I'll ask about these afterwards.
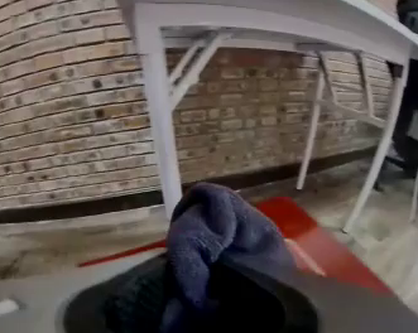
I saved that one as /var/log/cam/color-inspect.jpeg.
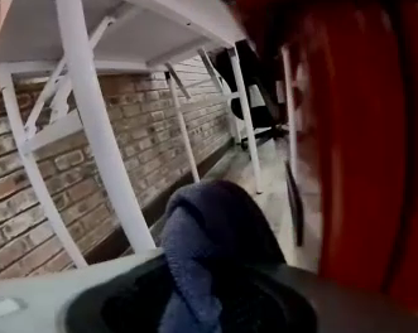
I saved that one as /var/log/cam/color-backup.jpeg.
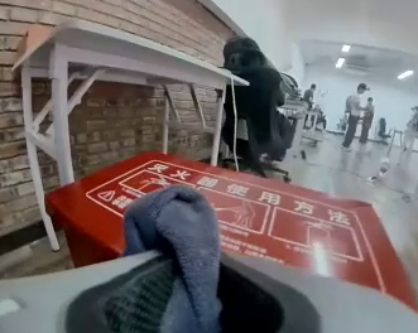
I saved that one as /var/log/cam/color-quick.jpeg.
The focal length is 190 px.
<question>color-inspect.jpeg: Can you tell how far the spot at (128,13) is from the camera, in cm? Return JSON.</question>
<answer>{"answer_cm": 20.7}</answer>
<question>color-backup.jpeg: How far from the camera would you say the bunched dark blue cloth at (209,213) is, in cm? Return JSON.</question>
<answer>{"answer_cm": 9.8}</answer>
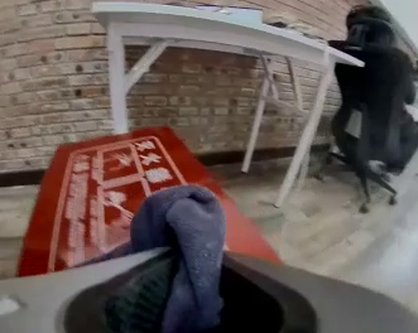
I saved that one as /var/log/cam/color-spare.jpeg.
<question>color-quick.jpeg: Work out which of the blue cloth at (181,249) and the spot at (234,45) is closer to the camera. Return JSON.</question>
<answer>{"answer": "blue cloth at (181,249)"}</answer>
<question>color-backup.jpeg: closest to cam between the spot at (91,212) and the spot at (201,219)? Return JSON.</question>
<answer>{"answer": "spot at (201,219)"}</answer>
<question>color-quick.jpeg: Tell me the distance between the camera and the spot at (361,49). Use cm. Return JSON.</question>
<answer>{"answer_cm": 284.7}</answer>
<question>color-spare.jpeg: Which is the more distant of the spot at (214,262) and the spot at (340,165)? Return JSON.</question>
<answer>{"answer": "spot at (340,165)"}</answer>
